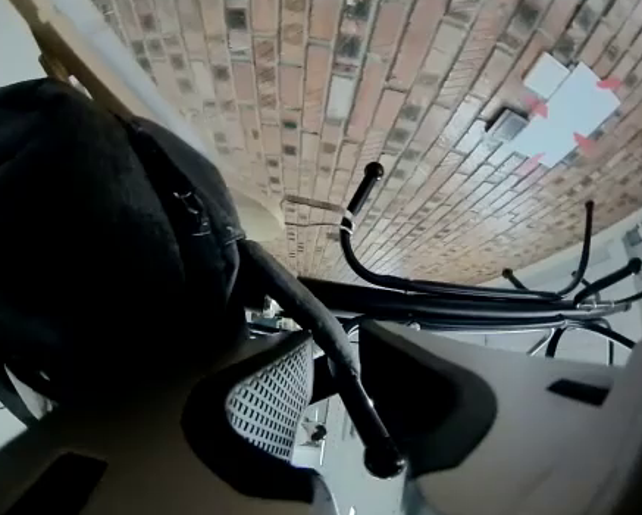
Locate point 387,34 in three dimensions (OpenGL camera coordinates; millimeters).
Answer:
(116, 394, -266)

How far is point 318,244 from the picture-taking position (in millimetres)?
1329

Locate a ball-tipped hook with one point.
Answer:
[381, 465]

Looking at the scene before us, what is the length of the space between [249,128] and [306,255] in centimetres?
108.8

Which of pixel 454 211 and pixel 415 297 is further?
pixel 454 211

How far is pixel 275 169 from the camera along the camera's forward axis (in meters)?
0.71

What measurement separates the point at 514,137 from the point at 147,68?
0.98 metres

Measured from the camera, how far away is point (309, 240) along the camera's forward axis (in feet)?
4.25

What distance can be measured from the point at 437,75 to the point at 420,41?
0.08m

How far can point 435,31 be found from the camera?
237 mm

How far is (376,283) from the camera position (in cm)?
20.0

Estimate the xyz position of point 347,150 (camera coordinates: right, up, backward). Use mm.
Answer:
(73, 298, -571)

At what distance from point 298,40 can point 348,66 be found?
0.11 m

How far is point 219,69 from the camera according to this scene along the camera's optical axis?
0.38 m

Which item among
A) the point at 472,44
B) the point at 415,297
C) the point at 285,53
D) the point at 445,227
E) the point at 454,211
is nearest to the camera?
the point at 415,297

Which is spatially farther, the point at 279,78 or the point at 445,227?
the point at 445,227

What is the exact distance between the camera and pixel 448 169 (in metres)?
0.56

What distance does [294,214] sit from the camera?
99.4 centimetres

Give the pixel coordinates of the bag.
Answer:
(55,230)
